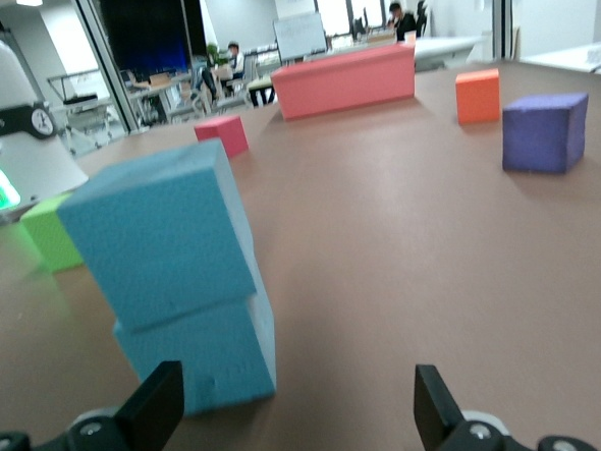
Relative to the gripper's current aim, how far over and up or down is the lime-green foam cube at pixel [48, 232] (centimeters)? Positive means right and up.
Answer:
[-25.3, +3.2]
